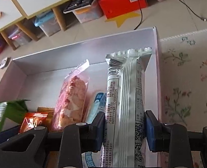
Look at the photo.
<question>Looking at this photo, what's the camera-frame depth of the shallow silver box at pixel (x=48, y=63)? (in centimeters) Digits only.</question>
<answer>29.9</answer>
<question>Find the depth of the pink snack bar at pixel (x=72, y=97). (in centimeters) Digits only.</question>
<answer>21.1</answer>
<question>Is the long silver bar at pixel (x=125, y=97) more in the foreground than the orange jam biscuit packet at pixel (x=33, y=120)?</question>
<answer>yes</answer>
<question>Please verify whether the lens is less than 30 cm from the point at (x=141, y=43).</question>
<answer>yes</answer>
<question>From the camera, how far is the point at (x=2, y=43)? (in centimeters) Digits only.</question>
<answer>124.4</answer>
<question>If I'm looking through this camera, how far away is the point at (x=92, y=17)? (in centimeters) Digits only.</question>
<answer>100.4</answer>
